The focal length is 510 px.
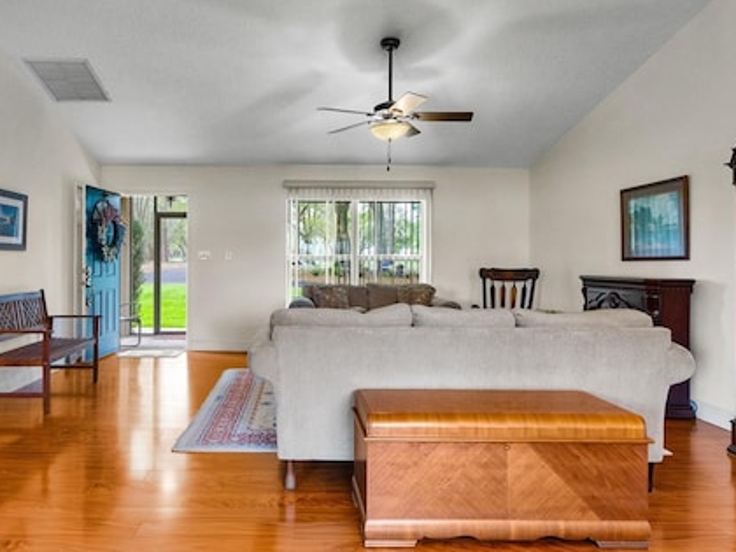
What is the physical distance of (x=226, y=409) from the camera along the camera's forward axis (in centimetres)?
383

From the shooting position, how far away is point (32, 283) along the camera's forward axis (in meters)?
4.37

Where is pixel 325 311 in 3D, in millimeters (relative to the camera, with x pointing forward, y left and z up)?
(2709, 240, -183)

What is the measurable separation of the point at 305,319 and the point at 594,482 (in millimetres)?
1402

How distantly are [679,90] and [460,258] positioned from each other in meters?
3.06

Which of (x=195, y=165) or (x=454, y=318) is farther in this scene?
(x=195, y=165)

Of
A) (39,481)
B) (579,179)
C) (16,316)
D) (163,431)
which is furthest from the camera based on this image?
(579,179)

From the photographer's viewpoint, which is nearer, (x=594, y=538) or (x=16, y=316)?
(x=594, y=538)

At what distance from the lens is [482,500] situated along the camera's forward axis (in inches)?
83.8

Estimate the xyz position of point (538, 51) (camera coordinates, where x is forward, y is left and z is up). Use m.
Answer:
(4.36, -1.37, 1.85)

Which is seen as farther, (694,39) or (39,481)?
(694,39)

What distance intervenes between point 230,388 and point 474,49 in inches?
138

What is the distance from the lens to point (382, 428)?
2061 mm

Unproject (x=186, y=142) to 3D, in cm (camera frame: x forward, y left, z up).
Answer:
(555, 208, 152)

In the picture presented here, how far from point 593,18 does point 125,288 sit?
672cm

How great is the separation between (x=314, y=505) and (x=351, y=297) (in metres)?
3.36

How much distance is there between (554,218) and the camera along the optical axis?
6.38 meters

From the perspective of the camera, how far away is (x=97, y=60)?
394 centimetres

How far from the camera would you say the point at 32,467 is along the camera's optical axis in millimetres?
2621

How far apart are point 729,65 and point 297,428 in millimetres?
3866

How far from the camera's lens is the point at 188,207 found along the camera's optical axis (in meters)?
6.26

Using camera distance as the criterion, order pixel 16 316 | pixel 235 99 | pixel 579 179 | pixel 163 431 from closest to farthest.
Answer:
1. pixel 163 431
2. pixel 16 316
3. pixel 235 99
4. pixel 579 179

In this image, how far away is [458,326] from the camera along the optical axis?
264cm
